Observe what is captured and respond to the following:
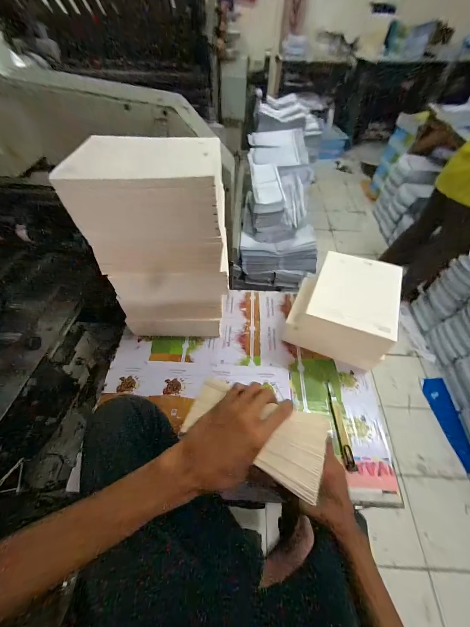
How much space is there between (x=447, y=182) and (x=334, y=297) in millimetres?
1253

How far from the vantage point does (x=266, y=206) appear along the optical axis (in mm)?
928

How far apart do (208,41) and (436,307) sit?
1.67 meters

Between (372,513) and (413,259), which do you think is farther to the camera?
(413,259)

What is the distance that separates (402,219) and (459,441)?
4.904 ft

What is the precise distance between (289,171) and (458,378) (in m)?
1.39

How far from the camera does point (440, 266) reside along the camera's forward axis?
1386 millimetres

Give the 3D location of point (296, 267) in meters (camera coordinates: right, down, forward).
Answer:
(0.255, -0.185, 1.021)

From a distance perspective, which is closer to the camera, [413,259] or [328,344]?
[328,344]

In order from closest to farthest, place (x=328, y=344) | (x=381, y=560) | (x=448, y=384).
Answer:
1. (x=328, y=344)
2. (x=381, y=560)
3. (x=448, y=384)

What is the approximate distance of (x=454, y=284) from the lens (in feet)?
4.23

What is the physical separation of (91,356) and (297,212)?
3.385ft

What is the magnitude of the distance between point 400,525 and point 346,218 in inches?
86.35

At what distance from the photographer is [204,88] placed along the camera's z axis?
1.10 metres

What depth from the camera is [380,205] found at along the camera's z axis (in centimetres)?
208.8

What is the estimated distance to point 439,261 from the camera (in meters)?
1.39

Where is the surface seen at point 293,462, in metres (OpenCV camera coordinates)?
(0.065, 0.166, 0.262)

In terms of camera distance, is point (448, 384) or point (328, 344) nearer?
point (328, 344)

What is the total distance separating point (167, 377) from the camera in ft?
1.80

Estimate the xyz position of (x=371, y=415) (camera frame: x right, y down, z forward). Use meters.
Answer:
(0.290, 0.219, 0.506)

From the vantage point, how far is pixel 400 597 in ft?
2.66

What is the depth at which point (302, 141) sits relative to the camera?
5.195 feet

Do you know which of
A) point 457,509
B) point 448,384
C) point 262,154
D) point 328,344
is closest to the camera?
point 328,344
